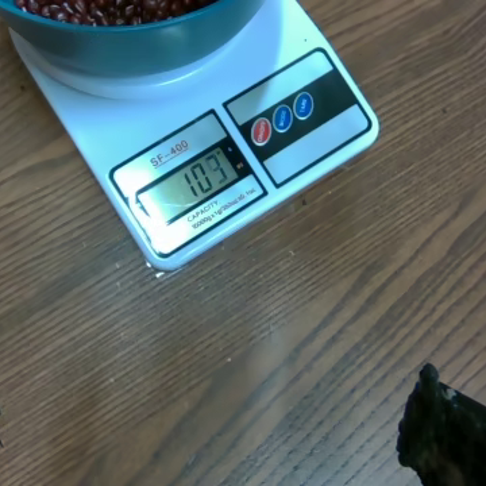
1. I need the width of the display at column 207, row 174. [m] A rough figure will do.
0.02 meters
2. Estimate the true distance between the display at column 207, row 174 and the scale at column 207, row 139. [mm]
19 millimeters
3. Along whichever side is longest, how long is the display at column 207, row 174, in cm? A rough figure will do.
5 centimeters
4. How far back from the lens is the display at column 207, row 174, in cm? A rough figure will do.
23 centimeters
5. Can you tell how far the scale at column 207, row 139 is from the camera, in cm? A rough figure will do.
24 centimeters
